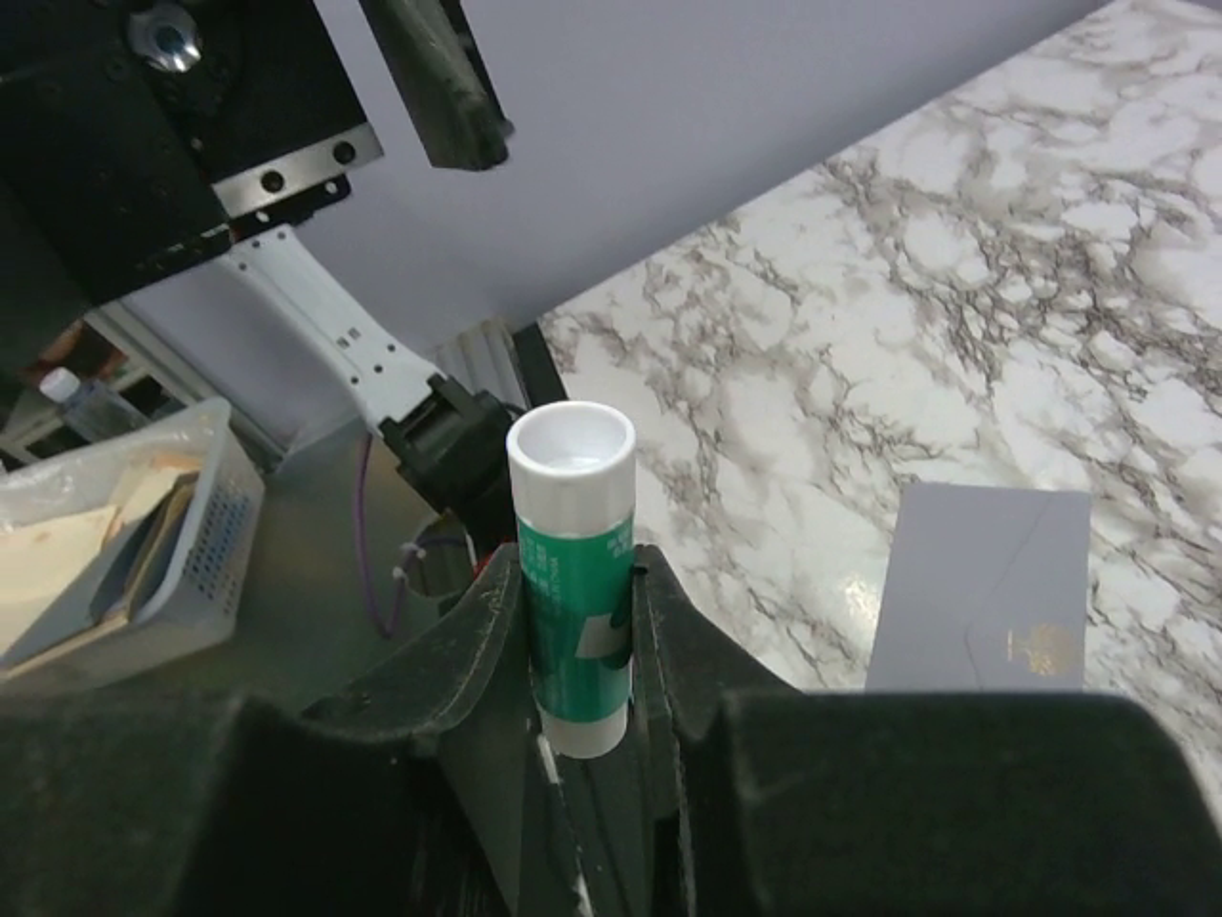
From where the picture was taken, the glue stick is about 11 centimeters away.
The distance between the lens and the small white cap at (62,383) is 77 centimeters.
